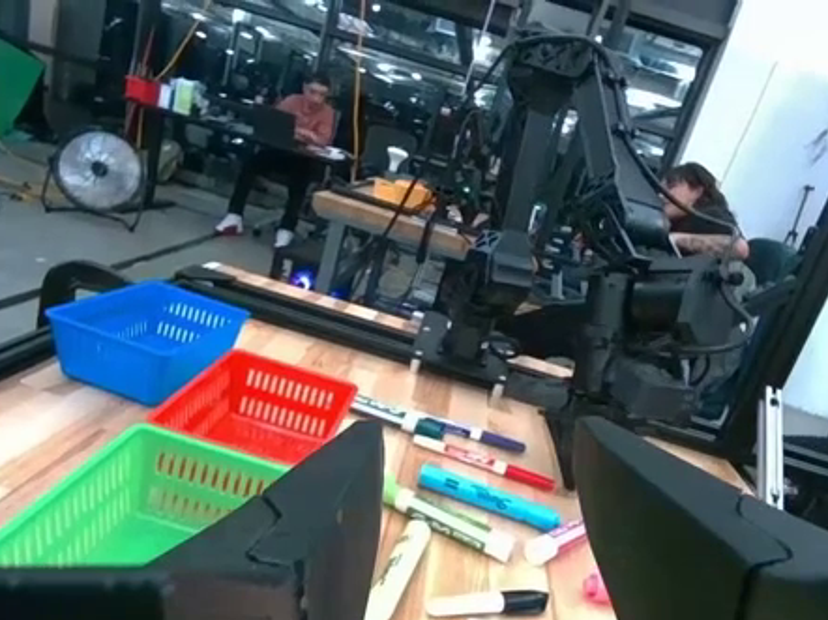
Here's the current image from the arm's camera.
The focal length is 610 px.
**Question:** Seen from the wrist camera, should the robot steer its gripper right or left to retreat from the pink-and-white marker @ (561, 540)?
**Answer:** Left

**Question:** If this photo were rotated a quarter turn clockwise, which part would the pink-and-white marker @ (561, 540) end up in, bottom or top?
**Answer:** Bottom

